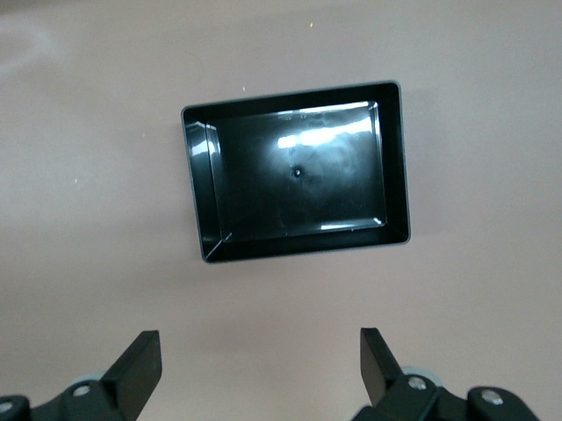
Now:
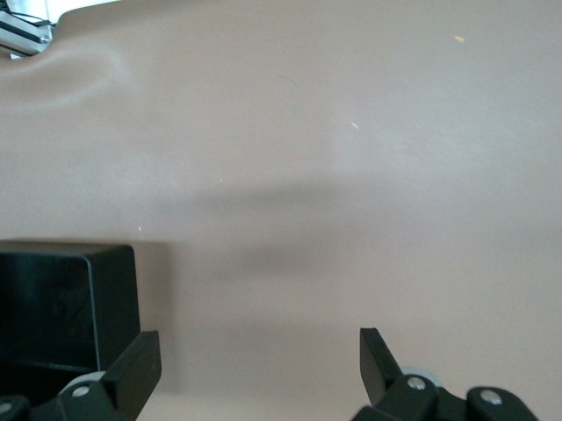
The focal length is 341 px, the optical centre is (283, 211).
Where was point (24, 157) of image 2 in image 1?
out of view
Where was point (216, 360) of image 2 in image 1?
[149, 285]
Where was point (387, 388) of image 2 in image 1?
on the gripper
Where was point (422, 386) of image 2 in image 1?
on the gripper
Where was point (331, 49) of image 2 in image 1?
[222, 31]
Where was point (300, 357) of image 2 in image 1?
[217, 272]
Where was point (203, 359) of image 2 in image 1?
[138, 285]
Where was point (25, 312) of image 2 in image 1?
out of view
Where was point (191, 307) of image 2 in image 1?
[125, 243]
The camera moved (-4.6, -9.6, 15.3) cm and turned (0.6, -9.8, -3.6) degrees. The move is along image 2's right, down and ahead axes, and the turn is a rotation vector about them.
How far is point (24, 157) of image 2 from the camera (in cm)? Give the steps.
Same point in image 1: out of view, so can't triangulate
Depth by eye ≈ 55.7 cm
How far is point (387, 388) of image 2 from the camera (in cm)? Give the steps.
Same point in image 1: it moves with the camera, so can't triangulate
Depth by eye ≈ 11.0 cm
